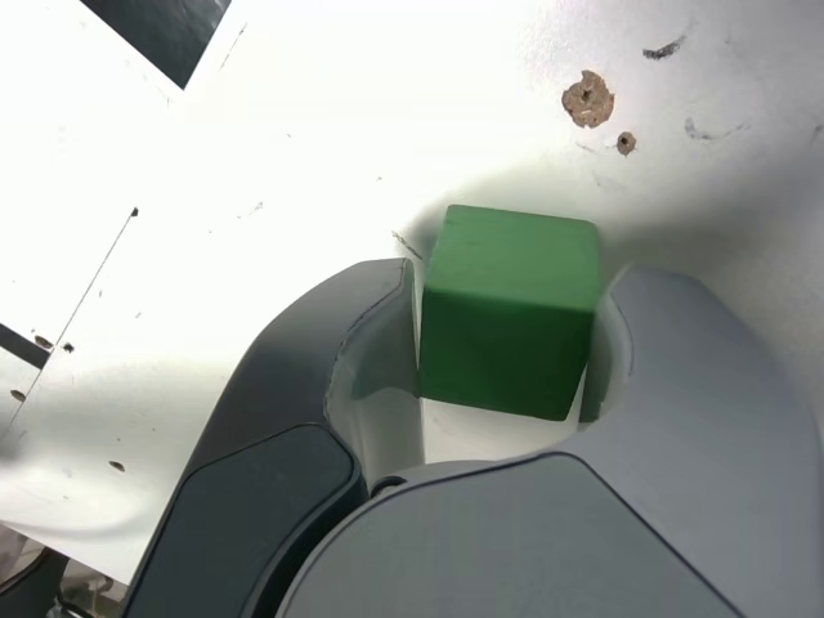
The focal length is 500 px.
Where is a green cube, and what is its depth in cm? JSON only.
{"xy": [513, 277], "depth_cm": 11.3}
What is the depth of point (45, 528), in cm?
40.8
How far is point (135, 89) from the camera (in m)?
0.142
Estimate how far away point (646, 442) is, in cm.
6.3
